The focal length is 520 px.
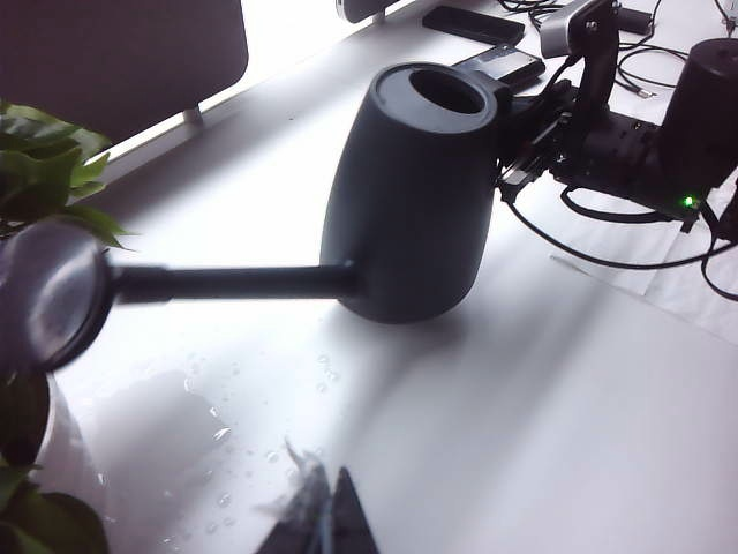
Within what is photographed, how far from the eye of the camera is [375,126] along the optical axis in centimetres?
34.8

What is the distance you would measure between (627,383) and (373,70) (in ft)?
1.88

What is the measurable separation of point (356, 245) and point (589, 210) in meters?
0.27

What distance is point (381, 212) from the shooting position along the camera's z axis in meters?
0.37

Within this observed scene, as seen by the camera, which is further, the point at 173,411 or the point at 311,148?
the point at 311,148

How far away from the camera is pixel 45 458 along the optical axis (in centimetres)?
26.3

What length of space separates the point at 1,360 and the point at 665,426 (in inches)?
17.24

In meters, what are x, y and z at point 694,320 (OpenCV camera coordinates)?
(0.289, 0.038, 0.482)

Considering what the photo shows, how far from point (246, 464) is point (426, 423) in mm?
138

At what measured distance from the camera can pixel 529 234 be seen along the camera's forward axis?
0.56 m

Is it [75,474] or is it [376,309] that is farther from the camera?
[376,309]

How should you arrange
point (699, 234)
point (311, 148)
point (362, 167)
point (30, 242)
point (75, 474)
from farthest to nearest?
1. point (311, 148)
2. point (699, 234)
3. point (362, 167)
4. point (75, 474)
5. point (30, 242)

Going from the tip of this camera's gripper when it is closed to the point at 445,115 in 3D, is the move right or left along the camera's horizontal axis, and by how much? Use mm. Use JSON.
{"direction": "right", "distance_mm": 54}

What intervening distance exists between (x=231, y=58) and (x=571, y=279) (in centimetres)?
49.6

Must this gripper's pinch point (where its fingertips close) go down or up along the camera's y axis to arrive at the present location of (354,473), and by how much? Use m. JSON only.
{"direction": "down", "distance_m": 0.105}

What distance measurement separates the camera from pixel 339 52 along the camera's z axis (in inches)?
32.51

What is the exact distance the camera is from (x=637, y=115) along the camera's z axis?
2.353 feet

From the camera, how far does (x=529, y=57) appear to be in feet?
2.56

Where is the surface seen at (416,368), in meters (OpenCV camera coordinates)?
(0.032, 0.077, 0.442)

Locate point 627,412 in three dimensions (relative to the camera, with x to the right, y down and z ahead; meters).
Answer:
(0.198, 0.107, 0.418)

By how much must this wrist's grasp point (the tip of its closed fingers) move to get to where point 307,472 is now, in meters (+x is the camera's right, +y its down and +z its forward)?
(-0.043, 0.104, 0.288)

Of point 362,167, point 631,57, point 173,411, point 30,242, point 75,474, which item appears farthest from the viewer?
point 631,57

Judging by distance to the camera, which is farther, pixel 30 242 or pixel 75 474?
pixel 75 474

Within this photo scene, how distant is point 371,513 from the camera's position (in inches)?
14.34

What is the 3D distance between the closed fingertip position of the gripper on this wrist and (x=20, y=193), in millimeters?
248

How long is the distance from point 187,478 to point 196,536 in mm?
42

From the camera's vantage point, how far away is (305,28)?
87.7 centimetres
